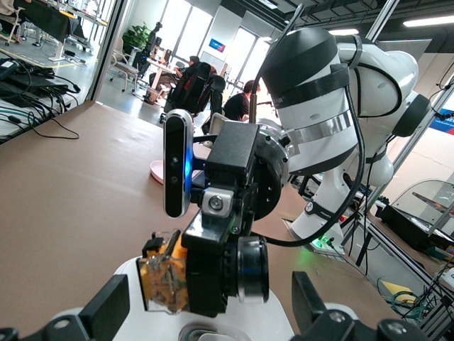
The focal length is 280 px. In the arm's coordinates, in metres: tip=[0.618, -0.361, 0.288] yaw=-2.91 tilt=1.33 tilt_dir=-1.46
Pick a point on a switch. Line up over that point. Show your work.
Switch: pixel (164, 280)
Going straight down, the gripper lands at: (194, 309)
Error right in the image ≈ -0.024 m
Error up in the image ≈ 0.008 m
Image right, in the arm's axes = (cos(yaw), sin(yaw)) = (cos(-2.91), sin(-2.91)) = (-0.973, -0.230)
Image up, in the arm's axes = (-sin(yaw), cos(yaw)) = (0.230, -0.973)
Move = error right × image right + error up × image up = -0.024 × (-0.973, -0.230) + 0.008 × (0.230, -0.973) = (0.025, -0.002) m
Goal = tip + move = (0.618, -0.361) + (0.025, -0.002) = (0.643, -0.363) m
Distance to move = √(0.025² + (-0.002)²) = 0.025 m
Lined up before the move (within 0.02 m)? 0.025 ≥ 0.02, so no
